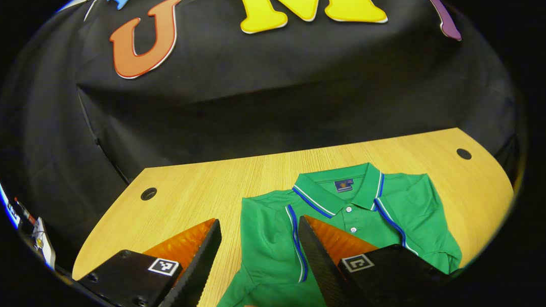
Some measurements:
### For the wooden table at column 213, row 182 and the spot at column 378, row 143, whose distance to the camera is larger?
The spot at column 378, row 143.

### Seen from the camera, which is farther off, the spot at column 362, row 199 or the spot at column 376, row 105?
The spot at column 376, row 105.

### Between the spot at column 362, row 199 and the spot at column 376, row 105, how far is it? No need to be exact. Don't use digits.
Twenty-eight centimetres.

### Taking the spot at column 159, row 216 as the reference, how far behind it is the spot at column 324, row 152 in depth? No need to be exact. Don't use digits.
Thirteen centimetres.

